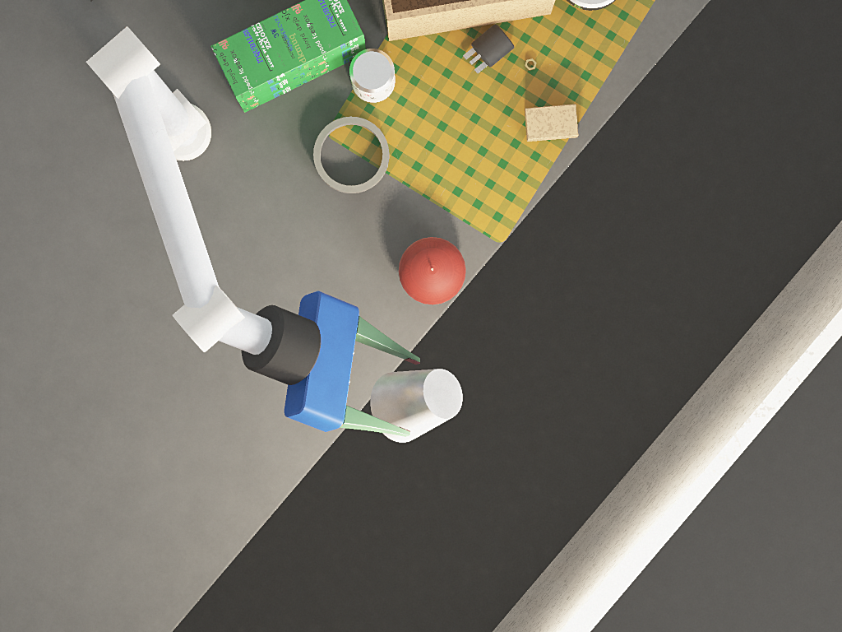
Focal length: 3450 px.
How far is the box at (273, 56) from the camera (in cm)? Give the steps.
Actual size: about 16.5 cm
Edge pixels: (227, 79), (355, 17)
Size in the image = sqrt((355 - 227)^2 + (79 - 17)^2) = 142 px
Depth = focal length * actual size / size in the image = 3450 * 16.5 / 142 = 400.9 cm
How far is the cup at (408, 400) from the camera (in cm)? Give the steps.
Actual size: about 9.6 cm
Edge pixels: (378, 418), (453, 376)
Size in the image = sqrt((453 - 378)^2 + (418 - 376)^2) = 86 px
Depth = focal length * actual size / size in the image = 3450 * 9.6 / 86 = 385.1 cm
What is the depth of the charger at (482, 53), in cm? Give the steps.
Actual size: about 5.6 cm
Edge pixels: (470, 64), (506, 34)
Size in the image = sqrt((506 - 470)^2 + (64 - 34)^2) = 47 px
Depth = focal length * actual size / size in the image = 3450 * 5.6 / 47 = 411.1 cm
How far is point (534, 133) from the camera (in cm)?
417.8
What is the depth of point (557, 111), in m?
4.18
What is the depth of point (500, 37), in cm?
418.0
